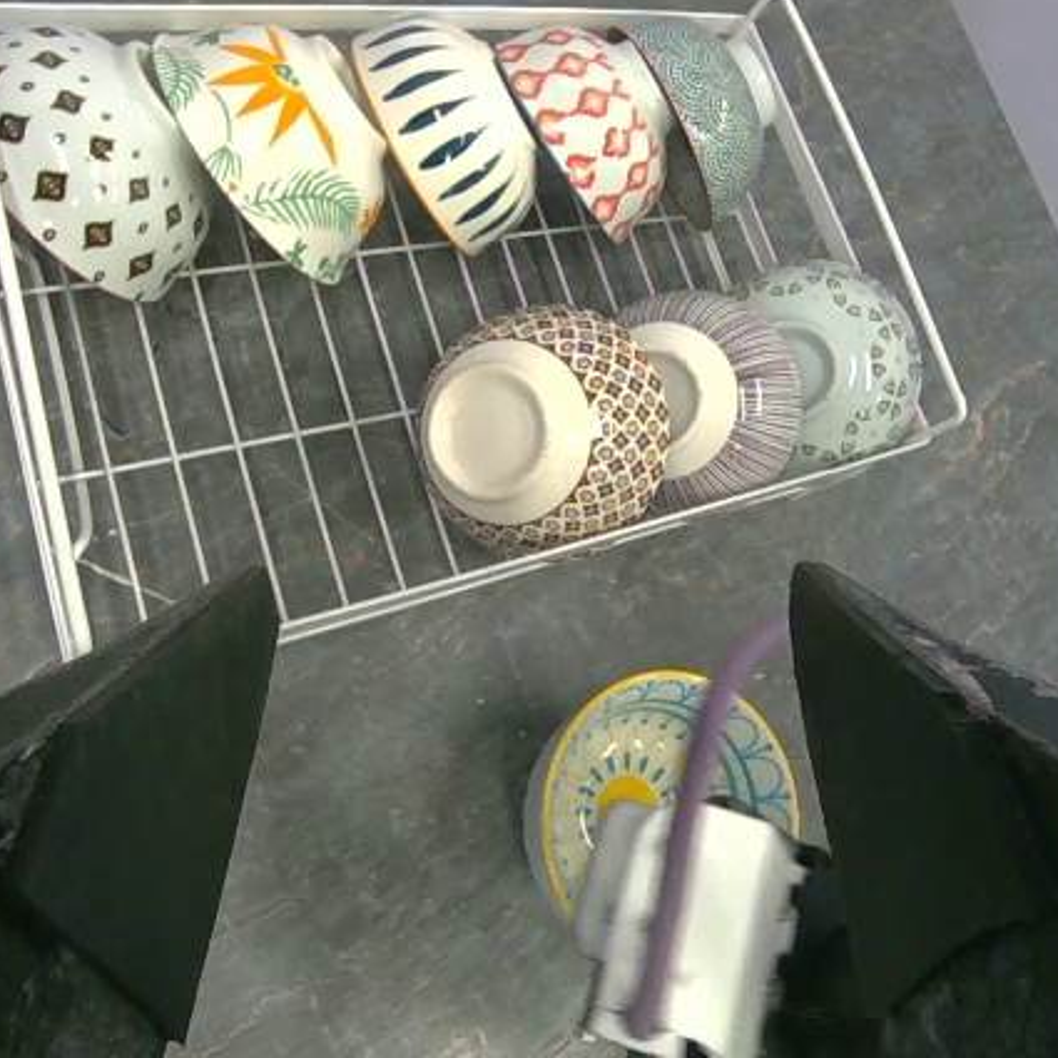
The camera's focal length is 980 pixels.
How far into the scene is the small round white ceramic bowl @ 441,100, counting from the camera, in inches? 16.1 inches
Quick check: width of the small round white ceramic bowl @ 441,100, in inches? 2.3 inches
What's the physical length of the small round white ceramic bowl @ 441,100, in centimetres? 10.0 centimetres
